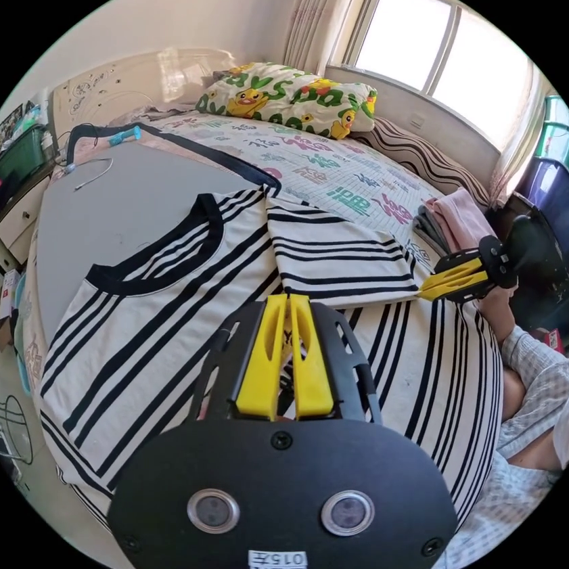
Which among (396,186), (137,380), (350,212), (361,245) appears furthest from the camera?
(396,186)

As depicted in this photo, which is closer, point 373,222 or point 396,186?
point 373,222

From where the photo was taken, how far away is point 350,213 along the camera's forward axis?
0.470 metres

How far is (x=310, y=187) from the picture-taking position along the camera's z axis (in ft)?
1.679

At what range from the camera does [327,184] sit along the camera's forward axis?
54.2 cm

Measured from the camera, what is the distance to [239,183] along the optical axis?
1.474ft

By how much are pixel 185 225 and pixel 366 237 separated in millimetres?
382

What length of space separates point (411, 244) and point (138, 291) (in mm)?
635

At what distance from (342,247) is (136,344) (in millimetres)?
383

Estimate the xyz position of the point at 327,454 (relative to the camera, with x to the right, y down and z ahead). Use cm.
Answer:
(1.2, 4.8, 3.9)

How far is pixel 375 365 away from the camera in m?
0.236

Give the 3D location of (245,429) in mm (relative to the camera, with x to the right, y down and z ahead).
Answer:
(-12, 44, 47)

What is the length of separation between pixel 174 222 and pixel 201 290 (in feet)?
0.585

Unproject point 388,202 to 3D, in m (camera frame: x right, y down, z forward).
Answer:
(0.365, -0.290, 0.573)

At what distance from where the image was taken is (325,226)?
39.3 centimetres

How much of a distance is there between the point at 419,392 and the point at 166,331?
380 millimetres

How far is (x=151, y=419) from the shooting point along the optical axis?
152mm

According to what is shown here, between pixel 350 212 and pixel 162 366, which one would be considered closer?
pixel 162 366

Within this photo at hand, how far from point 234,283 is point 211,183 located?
0.320 meters

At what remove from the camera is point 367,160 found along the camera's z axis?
854mm

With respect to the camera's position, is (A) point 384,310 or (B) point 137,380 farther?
(A) point 384,310

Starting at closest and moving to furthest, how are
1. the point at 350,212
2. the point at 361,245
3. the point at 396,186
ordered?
the point at 361,245 < the point at 350,212 < the point at 396,186

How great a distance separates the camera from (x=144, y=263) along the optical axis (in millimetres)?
265
